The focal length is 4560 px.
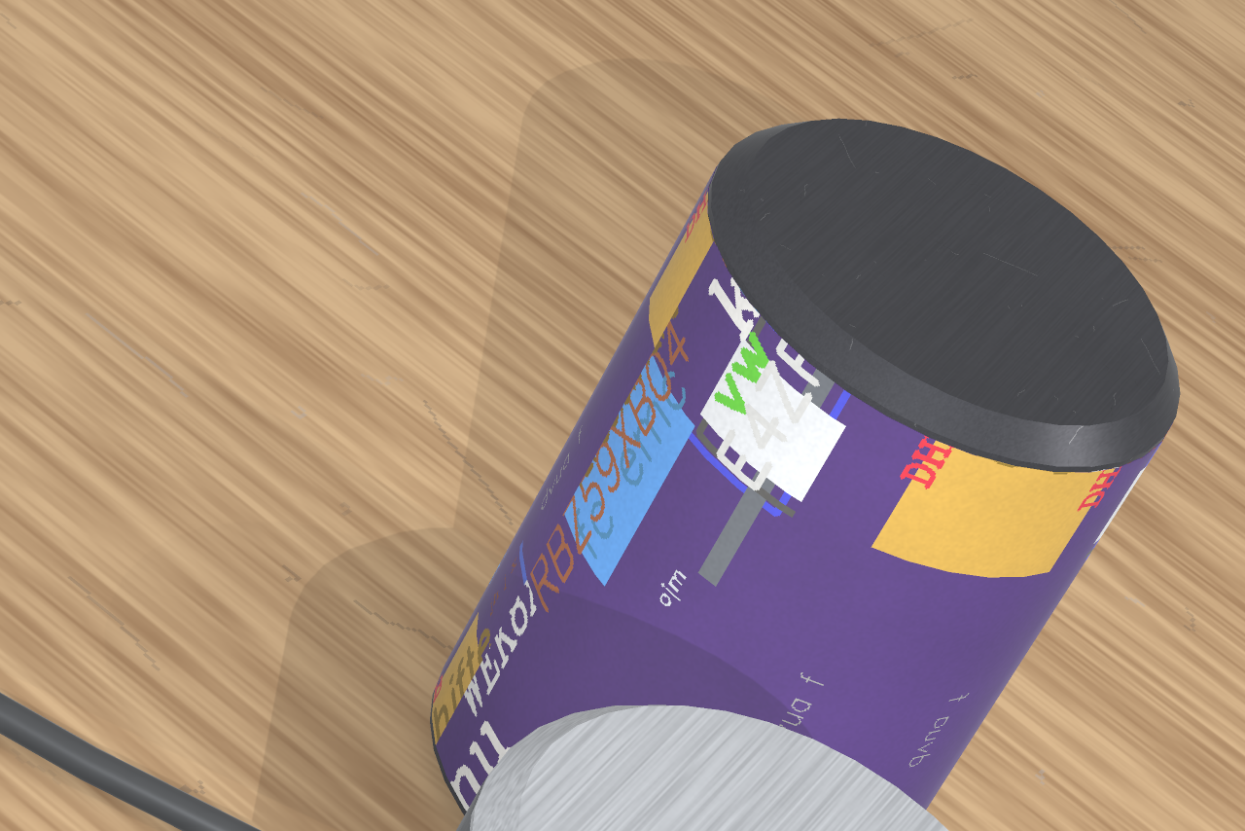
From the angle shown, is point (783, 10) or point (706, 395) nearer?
point (706, 395)

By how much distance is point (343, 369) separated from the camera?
0.759 metres

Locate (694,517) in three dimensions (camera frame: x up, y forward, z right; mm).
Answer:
(-14, 635, 10)

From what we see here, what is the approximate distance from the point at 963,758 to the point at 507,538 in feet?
0.273

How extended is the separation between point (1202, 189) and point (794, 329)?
33.4 cm

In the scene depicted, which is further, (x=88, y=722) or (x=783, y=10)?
(x=783, y=10)

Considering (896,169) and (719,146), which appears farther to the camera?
(719,146)

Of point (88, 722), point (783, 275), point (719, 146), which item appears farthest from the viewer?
point (719, 146)

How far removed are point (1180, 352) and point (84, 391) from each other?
249 millimetres

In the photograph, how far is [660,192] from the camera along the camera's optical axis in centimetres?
84.5

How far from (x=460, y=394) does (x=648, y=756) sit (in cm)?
24.6

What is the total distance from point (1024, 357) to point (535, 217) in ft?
0.665

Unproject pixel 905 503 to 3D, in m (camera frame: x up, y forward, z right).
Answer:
(-0.012, 0.622, 0.039)

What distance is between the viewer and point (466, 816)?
0.519 meters

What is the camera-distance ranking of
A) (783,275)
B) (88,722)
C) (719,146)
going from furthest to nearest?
(719,146), (88,722), (783,275)

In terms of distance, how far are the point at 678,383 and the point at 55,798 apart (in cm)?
10.7

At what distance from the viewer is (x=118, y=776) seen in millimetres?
650

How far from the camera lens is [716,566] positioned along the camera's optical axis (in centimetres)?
63.6

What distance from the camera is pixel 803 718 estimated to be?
64.4 cm

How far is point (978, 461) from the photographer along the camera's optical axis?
618 millimetres

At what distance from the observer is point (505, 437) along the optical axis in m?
0.763

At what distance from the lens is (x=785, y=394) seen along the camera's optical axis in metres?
0.621

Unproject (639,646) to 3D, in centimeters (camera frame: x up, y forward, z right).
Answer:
(-3.3, 64.7, 0.2)
